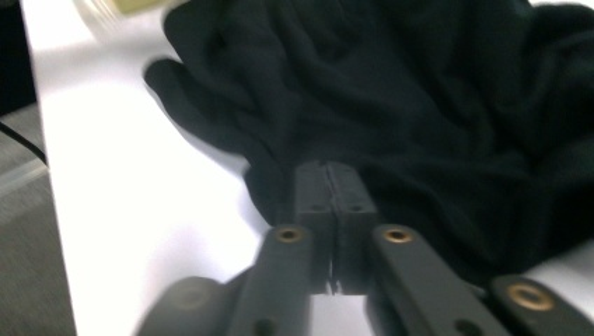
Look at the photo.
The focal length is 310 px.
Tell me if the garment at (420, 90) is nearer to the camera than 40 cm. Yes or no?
yes
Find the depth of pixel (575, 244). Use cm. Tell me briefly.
12.5 cm from the camera.
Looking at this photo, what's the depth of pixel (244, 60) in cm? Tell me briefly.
It's roughly 20.5 cm from the lens.
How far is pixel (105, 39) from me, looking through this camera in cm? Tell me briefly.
That's 30.6 cm.
